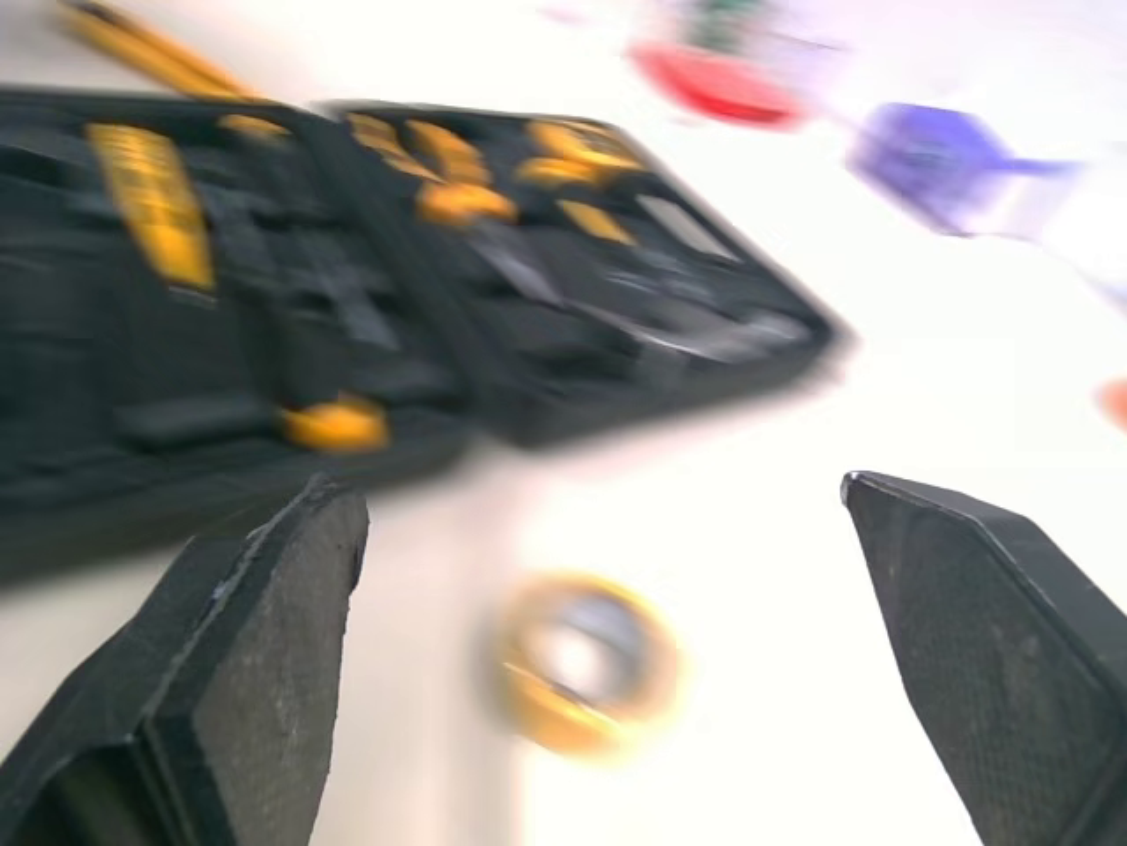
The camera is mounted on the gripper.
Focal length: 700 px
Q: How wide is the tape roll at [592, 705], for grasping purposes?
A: 4.5 centimeters.
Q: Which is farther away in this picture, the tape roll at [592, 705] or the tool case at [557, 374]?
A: The tool case.
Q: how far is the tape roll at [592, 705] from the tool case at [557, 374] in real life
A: 11.6 centimeters.
